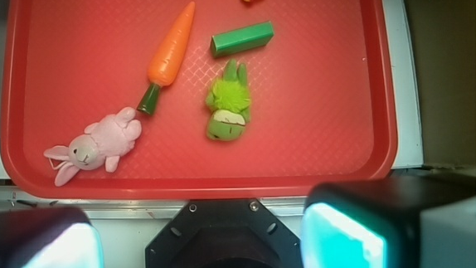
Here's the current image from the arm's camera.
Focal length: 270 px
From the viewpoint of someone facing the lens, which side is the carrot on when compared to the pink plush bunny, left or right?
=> left
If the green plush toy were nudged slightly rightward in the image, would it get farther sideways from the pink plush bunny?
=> yes
